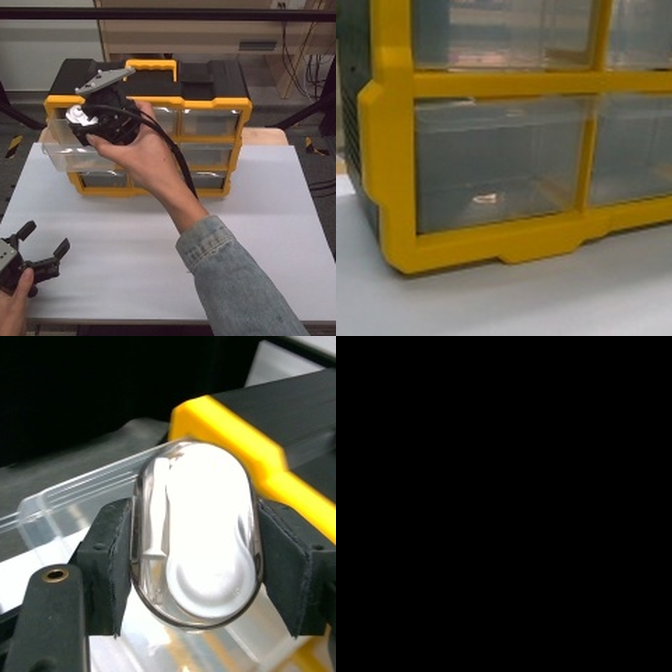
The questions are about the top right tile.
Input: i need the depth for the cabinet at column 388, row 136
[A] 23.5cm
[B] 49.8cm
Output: A
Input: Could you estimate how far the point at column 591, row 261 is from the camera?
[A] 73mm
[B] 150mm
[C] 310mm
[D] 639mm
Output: C
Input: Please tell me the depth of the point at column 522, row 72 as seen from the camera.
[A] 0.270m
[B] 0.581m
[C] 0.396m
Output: A
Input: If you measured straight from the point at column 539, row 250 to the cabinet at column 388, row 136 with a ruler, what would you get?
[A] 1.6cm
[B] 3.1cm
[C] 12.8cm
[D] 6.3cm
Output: C
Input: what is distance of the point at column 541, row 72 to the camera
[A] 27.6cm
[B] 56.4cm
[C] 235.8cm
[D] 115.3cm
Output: A
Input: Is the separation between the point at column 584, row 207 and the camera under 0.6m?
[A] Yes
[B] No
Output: A
